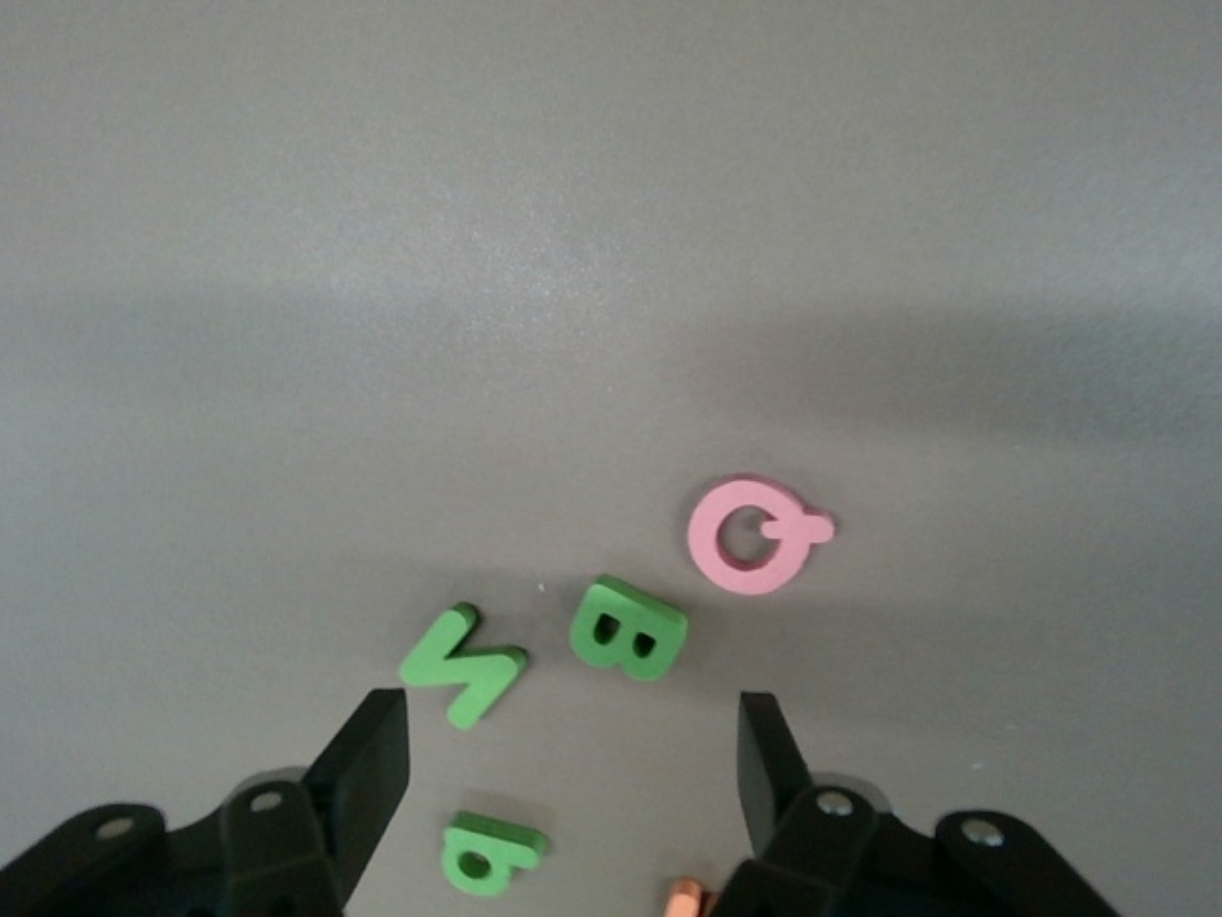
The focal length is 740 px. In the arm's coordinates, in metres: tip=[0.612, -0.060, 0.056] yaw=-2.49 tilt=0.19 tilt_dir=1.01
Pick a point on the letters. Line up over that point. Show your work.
Letters: at (627, 631)
Spot straight below the gripper: (616, 648)
Gap right in the image ~ 0.003 m
Gap up in the image ~ 0.005 m
Image right, in the arm's axes = (cos(yaw), sin(yaw)) = (cos(-2.49), sin(-2.49)) = (-0.795, -0.606)
Image up, in the arm's axes = (-sin(yaw), cos(yaw)) = (0.606, -0.795)
Move = gap right * image right + gap up * image up = 0.003 * (-0.795, -0.606) + 0.005 * (0.606, -0.795) = (0.001, -0.006) m
Target = tip + move = (0.612, -0.060) + (0.001, -0.006) = (0.613, -0.066) m
Distance to move = sqrt(0.001**2 + (-0.006)**2) = 0.006 m
Lined up already (within 0.02 m)? 0.006 < 0.02, so yes
